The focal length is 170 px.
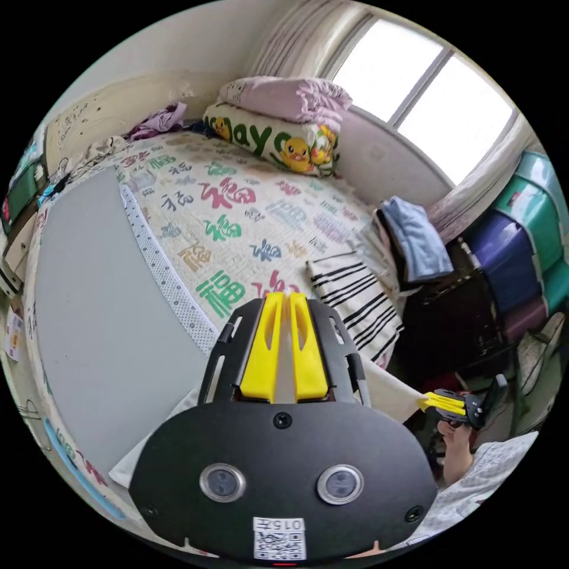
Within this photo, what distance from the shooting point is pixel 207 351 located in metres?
0.285

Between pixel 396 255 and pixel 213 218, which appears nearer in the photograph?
pixel 213 218

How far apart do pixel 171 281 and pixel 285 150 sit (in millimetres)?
805

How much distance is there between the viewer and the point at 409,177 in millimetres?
771

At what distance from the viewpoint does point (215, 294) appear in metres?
0.350

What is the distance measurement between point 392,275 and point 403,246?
123 mm

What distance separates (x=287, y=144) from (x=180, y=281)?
79.9 centimetres

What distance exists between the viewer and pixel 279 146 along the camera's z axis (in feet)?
2.142

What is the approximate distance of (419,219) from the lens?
55.0 cm

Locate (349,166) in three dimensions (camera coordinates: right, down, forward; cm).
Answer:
(48.0, -91.9, 98.6)

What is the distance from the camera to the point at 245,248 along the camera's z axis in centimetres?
43.3

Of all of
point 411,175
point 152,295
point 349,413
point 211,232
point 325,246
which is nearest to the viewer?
point 349,413

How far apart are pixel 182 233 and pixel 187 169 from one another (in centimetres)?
42.3

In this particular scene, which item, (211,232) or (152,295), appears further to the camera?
(211,232)

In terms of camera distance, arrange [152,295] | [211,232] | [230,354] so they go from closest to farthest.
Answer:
[230,354]
[152,295]
[211,232]

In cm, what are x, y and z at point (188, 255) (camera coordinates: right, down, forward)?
(-24.0, -8.5, 36.6)

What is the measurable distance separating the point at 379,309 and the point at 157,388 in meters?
0.629

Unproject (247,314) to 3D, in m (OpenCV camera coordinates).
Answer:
(-0.023, 0.015, 0.098)

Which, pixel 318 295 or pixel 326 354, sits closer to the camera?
pixel 326 354

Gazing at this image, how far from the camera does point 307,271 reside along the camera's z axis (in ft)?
1.537

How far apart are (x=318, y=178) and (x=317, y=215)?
1.622 feet

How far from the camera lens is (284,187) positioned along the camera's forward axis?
2.228ft

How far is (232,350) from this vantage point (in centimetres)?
7.6
